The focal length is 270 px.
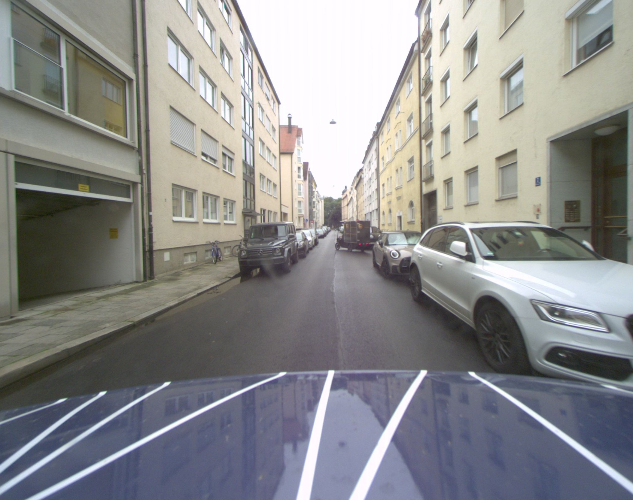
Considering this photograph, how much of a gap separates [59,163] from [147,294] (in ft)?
11.8

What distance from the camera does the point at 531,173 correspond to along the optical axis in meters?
7.58

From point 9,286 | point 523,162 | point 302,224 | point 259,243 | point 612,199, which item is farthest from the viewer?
point 302,224

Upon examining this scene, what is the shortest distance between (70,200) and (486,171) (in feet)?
41.4

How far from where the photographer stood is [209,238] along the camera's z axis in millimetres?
12749

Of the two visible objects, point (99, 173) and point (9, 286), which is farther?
point (99, 173)

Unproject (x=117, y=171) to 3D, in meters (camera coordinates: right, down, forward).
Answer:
(-5.26, -2.10, 7.48)

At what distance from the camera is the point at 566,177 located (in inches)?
265

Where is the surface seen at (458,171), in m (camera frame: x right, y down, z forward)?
(6.71, -3.67, 12.26)

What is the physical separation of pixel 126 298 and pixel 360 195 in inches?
2265

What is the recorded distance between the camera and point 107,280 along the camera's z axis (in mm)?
8344

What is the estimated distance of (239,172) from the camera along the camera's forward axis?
16666 millimetres

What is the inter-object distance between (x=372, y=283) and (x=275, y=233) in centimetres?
630

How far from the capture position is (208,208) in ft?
42.4

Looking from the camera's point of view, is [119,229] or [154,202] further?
[154,202]

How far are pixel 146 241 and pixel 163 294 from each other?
6.50ft

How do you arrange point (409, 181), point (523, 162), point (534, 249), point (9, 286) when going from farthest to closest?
1. point (409, 181)
2. point (523, 162)
3. point (9, 286)
4. point (534, 249)

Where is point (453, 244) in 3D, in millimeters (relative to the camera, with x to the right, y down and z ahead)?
(2230, -87, 4295)

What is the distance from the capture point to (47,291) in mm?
8489

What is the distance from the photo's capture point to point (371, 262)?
1267 cm

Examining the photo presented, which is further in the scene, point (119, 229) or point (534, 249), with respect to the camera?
point (119, 229)

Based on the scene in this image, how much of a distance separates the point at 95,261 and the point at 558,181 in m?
13.0

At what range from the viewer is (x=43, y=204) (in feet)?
21.2
